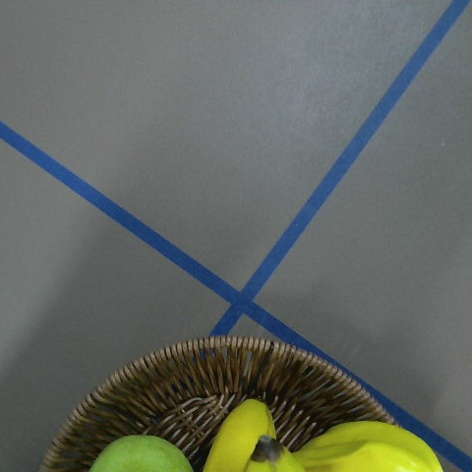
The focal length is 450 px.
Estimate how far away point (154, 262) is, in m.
0.31
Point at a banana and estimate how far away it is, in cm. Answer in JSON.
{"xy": [249, 420], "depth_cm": 26.2}
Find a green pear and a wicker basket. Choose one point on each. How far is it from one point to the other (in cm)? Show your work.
Green pear: pixel (136, 452), depth ~ 25.5 cm
Wicker basket: pixel (175, 393), depth ~ 29.3 cm
Gap in the image plane ~ 2.9 cm
Depth gap = 29.3 - 25.5 = 3.8 cm
Straight-line distance = sqrt(gap in the image plane**2 + depth gap**2) = sqrt(2.9**2 + 3.8**2) = 4.8 cm
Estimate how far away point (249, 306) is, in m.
0.31
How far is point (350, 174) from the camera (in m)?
0.31
